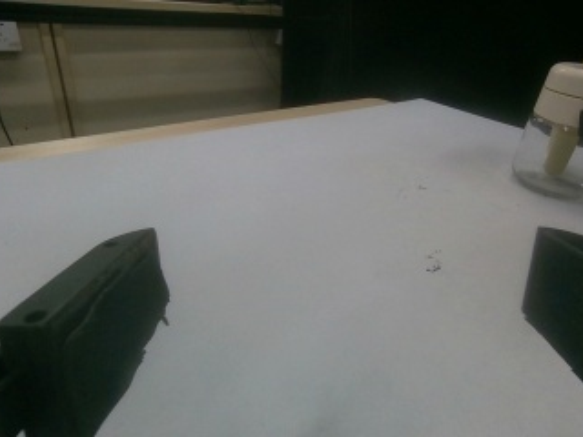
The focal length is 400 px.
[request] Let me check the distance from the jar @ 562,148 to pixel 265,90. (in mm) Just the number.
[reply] 1612
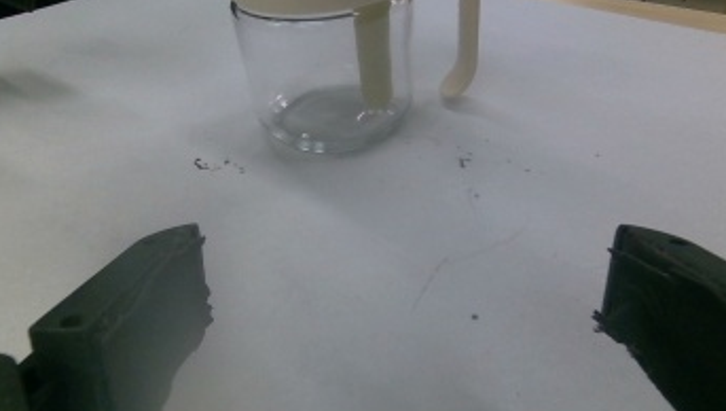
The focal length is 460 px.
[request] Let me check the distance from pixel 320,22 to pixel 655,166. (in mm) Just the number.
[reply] 159
